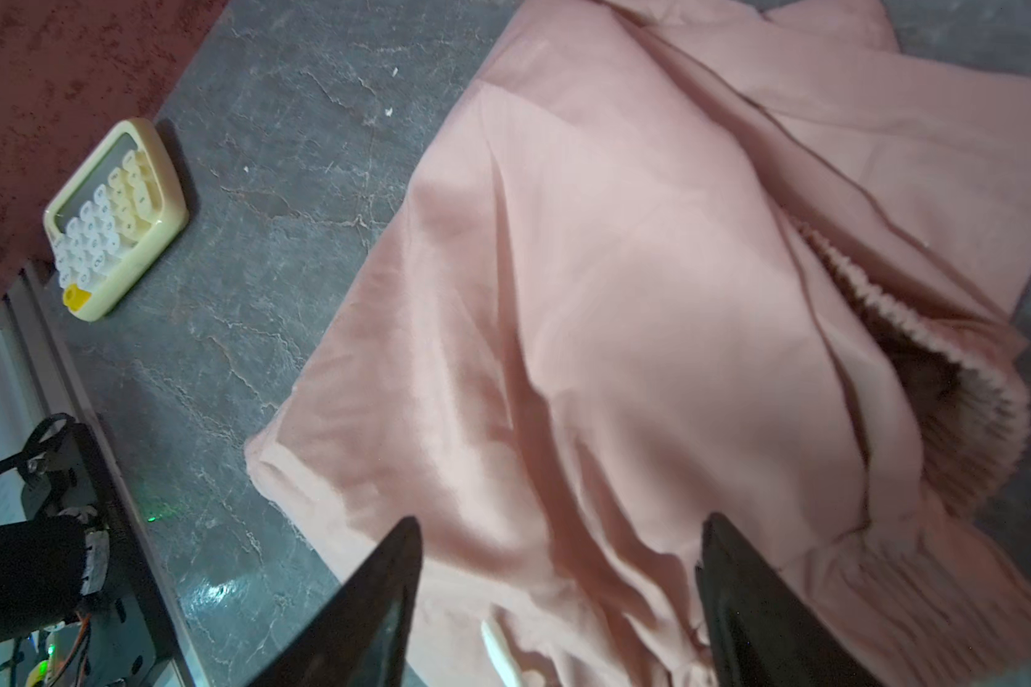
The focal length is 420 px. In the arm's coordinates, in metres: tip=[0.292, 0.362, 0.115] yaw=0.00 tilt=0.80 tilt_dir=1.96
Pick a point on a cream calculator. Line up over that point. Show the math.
Cream calculator: at (113, 216)
Spot straight below the gripper: (608, 501)
Offset right in the image: about -0.394 m
Offset up in the image: about 0.175 m
Image right, in the arm's axes = (cos(yaw), sin(yaw)) = (cos(0.00), sin(0.00)) = (1.000, 0.000)
Image up, in the arm's axes = (-sin(yaw), cos(yaw)) = (0.000, 1.000)
Move = offset right * image right + offset up * image up = -0.394 * (1.000, 0.000) + 0.175 * (0.000, 1.000) = (-0.394, 0.175) m
Goal = tip + move = (0.292, 0.362) + (-0.394, 0.175) = (-0.102, 0.537) m
Length of the move = sqrt((-0.394)^2 + 0.175^2) = 0.431 m
Lined up before moving (within 0.02 m)? 0.431 >= 0.02, so no
